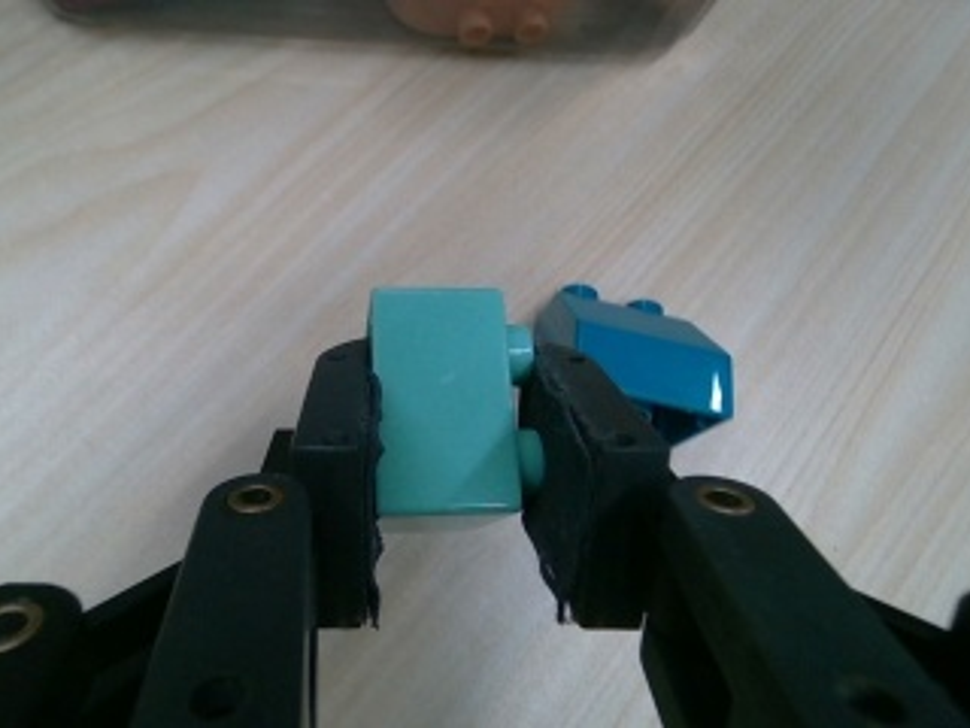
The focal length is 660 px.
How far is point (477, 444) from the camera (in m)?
0.093
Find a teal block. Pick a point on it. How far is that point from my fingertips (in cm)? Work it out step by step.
Where the fingertips would meet: pixel (449, 407), depth ≈ 11.4 cm
Teal block: pixel (450, 356), depth ≈ 9.7 cm
Ahead = object depth - fingertip depth = 9.7 - 11.4 = -1.7 cm
Right of the fingertips ≈ -0.1 cm
Down from the fingertips ≈ -0.9 cm
Distance = √(ahead² + right² + down²) = √((-1.7)² + (-0.1)² + (-0.9)²) = 1.9 cm
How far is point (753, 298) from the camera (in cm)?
17.3
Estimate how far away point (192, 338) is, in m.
0.150
